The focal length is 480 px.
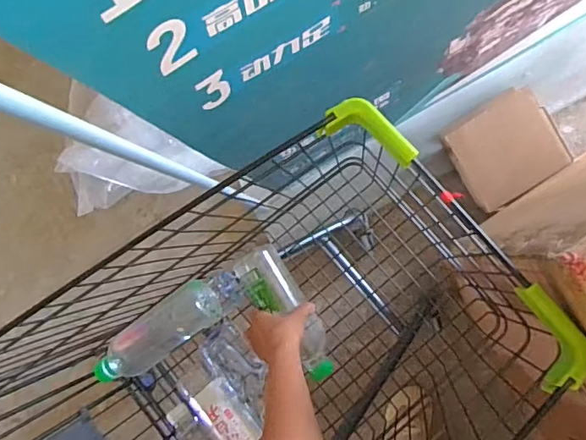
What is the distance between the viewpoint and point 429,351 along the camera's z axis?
66.9 centimetres

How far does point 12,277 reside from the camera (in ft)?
4.235

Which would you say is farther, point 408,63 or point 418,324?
point 408,63

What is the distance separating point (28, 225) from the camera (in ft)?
4.283

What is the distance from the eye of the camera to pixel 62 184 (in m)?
1.324

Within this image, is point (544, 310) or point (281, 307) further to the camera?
point (281, 307)

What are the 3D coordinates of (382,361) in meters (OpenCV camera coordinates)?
(0.129, 0.203, 0.692)

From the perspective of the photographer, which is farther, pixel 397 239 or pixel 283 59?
pixel 397 239

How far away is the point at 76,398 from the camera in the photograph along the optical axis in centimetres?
67.9

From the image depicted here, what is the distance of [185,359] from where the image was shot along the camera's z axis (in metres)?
0.778

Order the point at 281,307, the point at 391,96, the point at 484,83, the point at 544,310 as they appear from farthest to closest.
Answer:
the point at 484,83 > the point at 391,96 > the point at 281,307 > the point at 544,310

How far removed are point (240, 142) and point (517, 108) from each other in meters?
0.612

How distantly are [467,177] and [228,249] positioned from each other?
22.16 inches

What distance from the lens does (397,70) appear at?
2.460 ft

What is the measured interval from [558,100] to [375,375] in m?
0.780

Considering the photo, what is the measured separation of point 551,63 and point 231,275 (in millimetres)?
842

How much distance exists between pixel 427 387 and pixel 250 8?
0.534m

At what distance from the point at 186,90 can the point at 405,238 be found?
1.178 feet

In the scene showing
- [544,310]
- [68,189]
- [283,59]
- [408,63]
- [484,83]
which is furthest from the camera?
[68,189]

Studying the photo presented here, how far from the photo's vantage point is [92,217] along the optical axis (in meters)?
1.218

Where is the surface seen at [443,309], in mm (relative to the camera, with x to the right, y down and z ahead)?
(206, 122, 660)

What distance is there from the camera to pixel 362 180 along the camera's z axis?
678 millimetres

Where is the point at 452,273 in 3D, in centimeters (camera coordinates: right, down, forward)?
(21.6, 7.3, 65.2)
